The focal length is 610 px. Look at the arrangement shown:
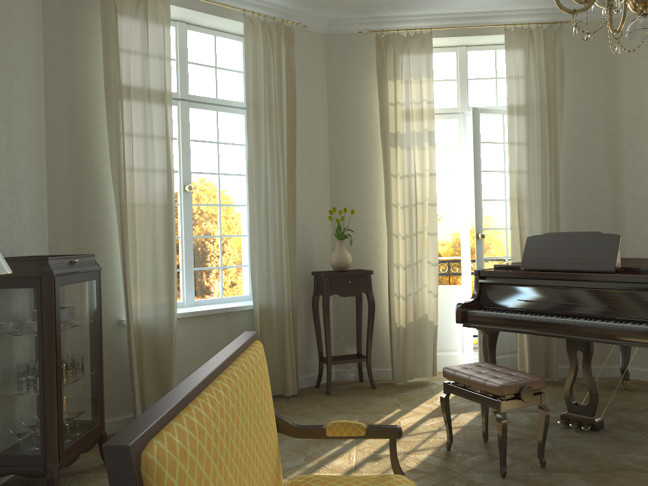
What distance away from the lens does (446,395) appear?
4050mm

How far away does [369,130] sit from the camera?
608 centimetres

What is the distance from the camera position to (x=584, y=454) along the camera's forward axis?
3.92 metres

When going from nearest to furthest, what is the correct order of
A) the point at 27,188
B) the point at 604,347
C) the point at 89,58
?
1. the point at 27,188
2. the point at 89,58
3. the point at 604,347

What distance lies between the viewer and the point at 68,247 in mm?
4477

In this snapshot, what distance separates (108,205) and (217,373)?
3272mm

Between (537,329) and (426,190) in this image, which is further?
(426,190)

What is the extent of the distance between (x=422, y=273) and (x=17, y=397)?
148 inches

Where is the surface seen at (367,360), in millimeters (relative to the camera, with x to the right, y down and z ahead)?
(409, 1109, 5759)

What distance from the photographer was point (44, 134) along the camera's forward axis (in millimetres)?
4374

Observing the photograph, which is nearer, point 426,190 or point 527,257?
point 527,257

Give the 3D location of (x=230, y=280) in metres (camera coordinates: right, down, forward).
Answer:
(-0.88, 0.35, 5.73)

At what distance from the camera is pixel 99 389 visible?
3.92 metres

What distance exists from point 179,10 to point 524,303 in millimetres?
3695

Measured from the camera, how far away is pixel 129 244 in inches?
182

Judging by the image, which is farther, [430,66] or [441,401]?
[430,66]

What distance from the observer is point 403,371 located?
5.88 meters

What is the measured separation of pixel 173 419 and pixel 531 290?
364 cm

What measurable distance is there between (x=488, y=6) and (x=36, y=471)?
17.3 ft

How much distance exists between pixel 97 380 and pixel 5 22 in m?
2.38

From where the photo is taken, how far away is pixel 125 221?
4.52 metres

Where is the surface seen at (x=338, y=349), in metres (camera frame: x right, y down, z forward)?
(0.15, 1.08, 6.14)

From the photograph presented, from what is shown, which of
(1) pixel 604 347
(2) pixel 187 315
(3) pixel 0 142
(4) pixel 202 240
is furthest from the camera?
(1) pixel 604 347
